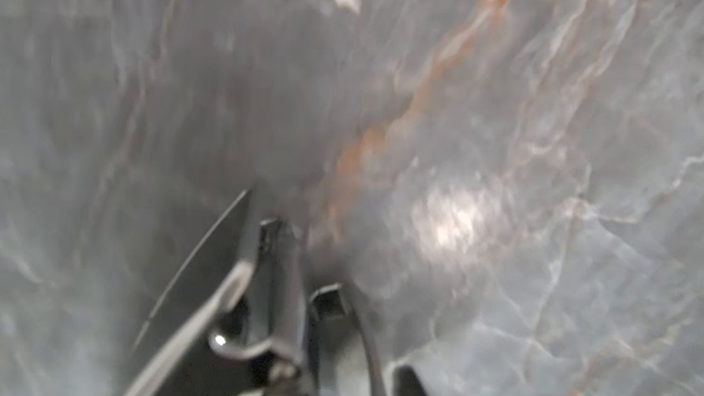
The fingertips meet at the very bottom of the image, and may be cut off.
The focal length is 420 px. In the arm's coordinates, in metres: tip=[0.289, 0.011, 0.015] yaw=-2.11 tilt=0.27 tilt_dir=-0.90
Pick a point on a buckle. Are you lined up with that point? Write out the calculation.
Buckle: pixel (285, 321)
Spot straight below the gripper: (356, 384)
Gap right in the image: about -0.015 m
Gap up in the image: about 0.025 m
Image right, in the arm's axes = (cos(yaw), sin(yaw)) = (cos(-2.11), sin(-2.11)) = (-0.513, -0.858)
Image up, in the arm's axes = (-sin(yaw), cos(yaw)) = (0.858, -0.513)
Move = gap right * image right + gap up * image up = -0.015 * (-0.513, -0.858) + 0.025 * (0.858, -0.513) = (0.029, 0.000) m
New position = tip + move = (0.289, 0.011) + (0.029, 0.000) = (0.318, 0.011) m
Length of the move = sqrt(0.029^2 + 0.000^2) = 0.029 m
Lined up (within 0.02 m)? 0.029 >= 0.02, so no
